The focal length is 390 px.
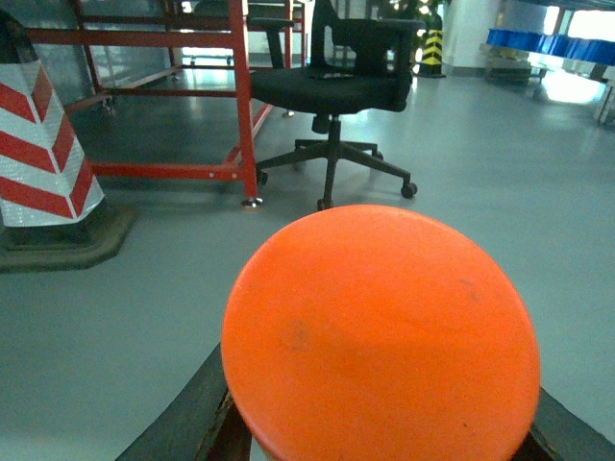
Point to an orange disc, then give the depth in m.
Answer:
(381, 336), 0.061 m

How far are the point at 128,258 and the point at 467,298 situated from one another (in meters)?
1.221

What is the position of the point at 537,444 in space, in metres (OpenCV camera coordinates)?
(0.038, 0.035, 0.065)

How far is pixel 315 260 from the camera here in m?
0.064

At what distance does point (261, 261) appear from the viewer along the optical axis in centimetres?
6.5

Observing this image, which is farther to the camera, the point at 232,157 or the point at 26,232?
the point at 232,157

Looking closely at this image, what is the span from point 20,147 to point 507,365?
1.258 meters

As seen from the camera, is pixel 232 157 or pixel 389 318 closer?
pixel 389 318

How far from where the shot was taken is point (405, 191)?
60.46 inches

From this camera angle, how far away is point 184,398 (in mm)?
69

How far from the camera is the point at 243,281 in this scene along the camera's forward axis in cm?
6.5

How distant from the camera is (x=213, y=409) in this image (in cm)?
6.5

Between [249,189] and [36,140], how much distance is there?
63.2 centimetres

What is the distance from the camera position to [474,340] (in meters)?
0.061

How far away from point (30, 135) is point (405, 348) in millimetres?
1228

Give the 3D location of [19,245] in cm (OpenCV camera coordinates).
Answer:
(-84.2, 2.0, 110.3)

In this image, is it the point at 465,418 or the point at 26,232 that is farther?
the point at 26,232

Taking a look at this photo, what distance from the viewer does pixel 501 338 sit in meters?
0.060
